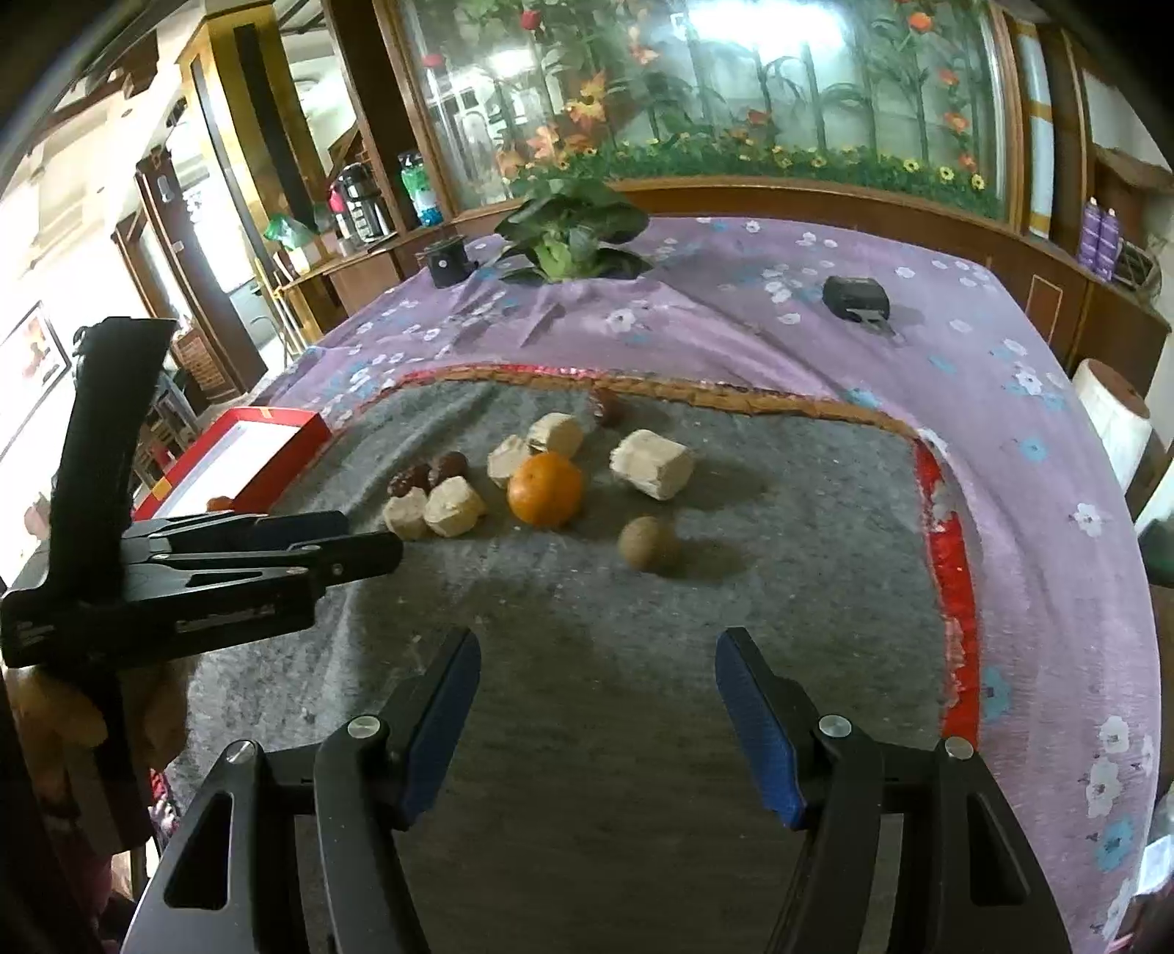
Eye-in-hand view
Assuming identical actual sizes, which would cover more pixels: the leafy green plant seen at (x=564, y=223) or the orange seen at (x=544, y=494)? the orange
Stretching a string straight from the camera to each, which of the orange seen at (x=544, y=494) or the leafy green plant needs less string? the orange
